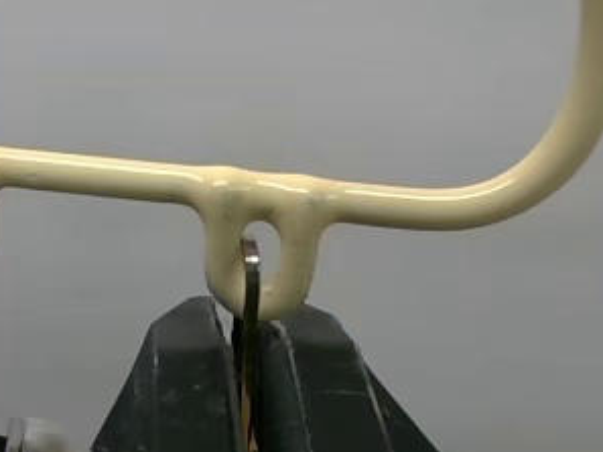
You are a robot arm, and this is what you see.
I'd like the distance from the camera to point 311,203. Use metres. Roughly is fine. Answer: ~0.09 metres
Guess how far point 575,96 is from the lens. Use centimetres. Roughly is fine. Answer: ~9 centimetres
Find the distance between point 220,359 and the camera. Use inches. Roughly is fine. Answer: ~3 inches
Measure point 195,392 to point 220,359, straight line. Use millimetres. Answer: ~6 millimetres
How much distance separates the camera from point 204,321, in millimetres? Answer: ~88 millimetres
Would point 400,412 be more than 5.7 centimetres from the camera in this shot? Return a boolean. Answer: True
